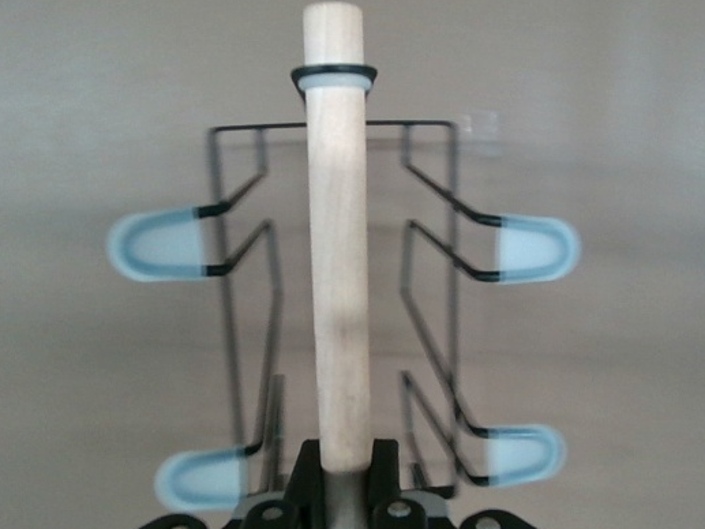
Range to the rod at 340,280? Reply in plain English.
Answer:
5 inches from the camera.
Range to the surface at 180,472? Reply in plain English.
Answer:
6 inches from the camera.
Range to the surface at 142,116? Reply in plain English.
Answer:
14 inches from the camera.
Range to the surface at 257,505? Reply in plain English.
Answer:
5 inches from the camera.
Range to the surface at 398,490? Reply in plain English.
Answer:
5 inches from the camera.
Range to the surface at 657,172? Reply in plain English.
Answer:
13 inches from the camera.
